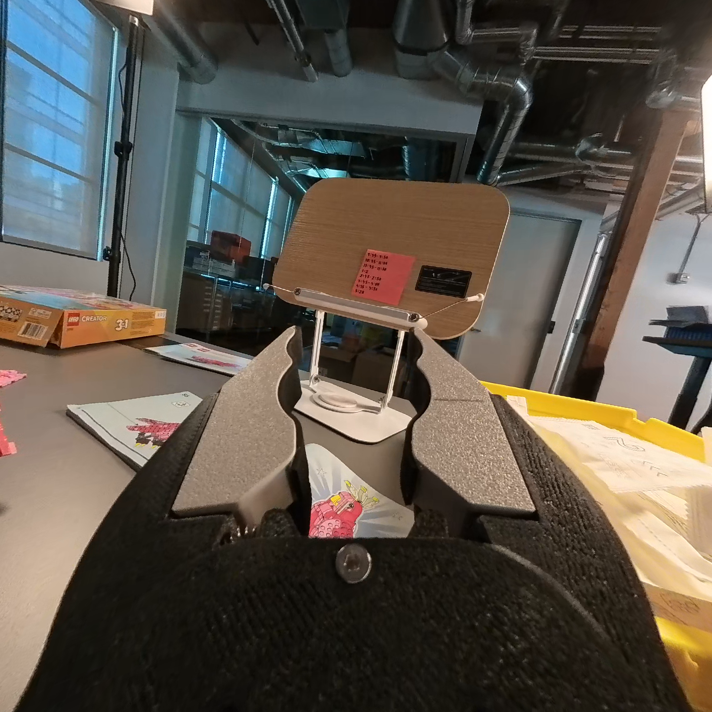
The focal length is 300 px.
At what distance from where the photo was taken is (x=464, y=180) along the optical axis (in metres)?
3.465

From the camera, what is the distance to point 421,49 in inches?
88.54

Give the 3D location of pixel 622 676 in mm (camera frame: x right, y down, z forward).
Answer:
(35, 42, 39)

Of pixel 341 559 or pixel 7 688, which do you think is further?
pixel 7 688

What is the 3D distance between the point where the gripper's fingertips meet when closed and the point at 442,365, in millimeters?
59

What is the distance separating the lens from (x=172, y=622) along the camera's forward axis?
44mm

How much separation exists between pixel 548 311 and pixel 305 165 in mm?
3889

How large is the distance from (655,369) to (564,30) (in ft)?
12.574

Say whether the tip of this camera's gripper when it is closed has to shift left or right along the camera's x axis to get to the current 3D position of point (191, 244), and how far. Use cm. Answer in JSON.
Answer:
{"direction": "left", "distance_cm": 202.2}

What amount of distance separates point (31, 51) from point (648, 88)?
176.48 inches

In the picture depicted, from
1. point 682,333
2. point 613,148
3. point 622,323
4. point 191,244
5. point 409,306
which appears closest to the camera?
point 409,306

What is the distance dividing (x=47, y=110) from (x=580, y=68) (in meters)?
4.361

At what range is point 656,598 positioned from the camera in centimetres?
14.4

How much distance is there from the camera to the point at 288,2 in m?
2.102

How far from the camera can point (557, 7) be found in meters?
1.981

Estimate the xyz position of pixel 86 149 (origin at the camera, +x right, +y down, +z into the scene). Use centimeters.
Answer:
(-248.3, -190.0, 275.0)

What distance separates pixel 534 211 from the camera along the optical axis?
3531 mm

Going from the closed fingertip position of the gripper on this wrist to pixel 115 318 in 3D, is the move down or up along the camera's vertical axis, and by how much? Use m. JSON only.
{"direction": "up", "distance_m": 0.055}

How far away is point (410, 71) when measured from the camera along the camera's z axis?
244.4cm

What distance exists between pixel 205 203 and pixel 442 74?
3.177 meters

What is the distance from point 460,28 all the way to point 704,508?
2991 millimetres

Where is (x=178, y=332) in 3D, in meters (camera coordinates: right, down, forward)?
(-2.213, -0.299, 3.733)

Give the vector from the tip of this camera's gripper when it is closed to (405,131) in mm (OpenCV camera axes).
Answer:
(431, -1955, 2465)

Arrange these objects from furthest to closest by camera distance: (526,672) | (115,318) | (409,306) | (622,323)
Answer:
(622,323)
(115,318)
(409,306)
(526,672)

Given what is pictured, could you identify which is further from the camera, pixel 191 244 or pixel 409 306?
pixel 191 244

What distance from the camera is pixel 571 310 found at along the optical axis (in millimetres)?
3621

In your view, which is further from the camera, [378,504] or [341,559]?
[378,504]
